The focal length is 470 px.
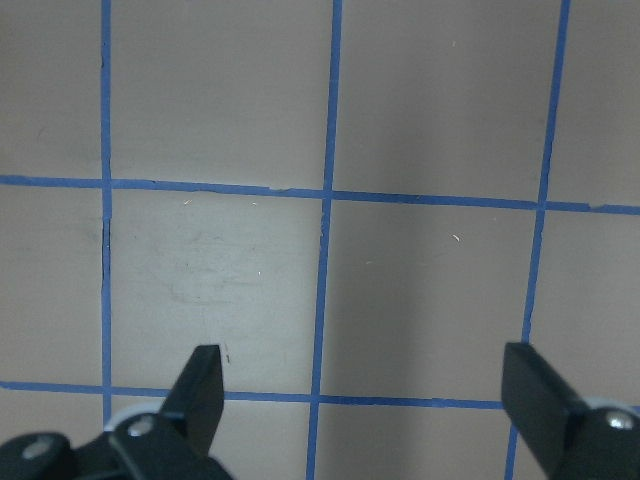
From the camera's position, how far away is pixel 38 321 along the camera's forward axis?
1.728ft

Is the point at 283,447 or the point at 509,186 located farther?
the point at 283,447

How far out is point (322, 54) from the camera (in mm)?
496

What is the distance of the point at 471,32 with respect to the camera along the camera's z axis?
1.629ft

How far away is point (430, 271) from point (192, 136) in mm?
302

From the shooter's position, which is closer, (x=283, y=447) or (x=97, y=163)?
(x=97, y=163)

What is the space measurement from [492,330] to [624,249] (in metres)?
0.176

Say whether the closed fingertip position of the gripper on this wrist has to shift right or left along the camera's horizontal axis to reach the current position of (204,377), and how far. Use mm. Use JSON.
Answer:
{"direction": "left", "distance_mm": 44}

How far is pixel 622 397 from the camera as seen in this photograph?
0.560 meters

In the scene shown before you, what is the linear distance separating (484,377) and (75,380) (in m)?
0.475

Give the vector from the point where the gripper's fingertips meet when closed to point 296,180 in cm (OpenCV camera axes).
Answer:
(-4.6, -10.2, 35.4)

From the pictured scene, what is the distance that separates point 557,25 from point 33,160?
58.1cm

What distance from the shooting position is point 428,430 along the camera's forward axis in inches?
21.96

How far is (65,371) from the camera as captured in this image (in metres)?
0.536

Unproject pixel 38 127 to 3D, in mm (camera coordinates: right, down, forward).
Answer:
(-309, -119, 498)

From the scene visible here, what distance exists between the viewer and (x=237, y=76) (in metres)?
0.496

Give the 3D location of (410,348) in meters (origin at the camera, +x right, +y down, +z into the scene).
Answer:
(0.095, 0.128, 0.543)

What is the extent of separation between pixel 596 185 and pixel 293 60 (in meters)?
0.363

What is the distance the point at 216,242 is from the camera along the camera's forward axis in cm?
52.0

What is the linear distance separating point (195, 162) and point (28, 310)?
25.4 cm

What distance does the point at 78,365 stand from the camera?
53.5cm

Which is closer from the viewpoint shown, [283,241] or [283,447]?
[283,241]

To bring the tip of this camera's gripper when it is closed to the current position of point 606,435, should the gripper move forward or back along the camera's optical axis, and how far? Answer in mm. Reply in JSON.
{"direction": "back", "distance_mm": 66}

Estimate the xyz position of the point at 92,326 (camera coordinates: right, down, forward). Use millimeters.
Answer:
(-267, 100, 529)

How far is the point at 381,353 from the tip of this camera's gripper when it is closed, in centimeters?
39.8
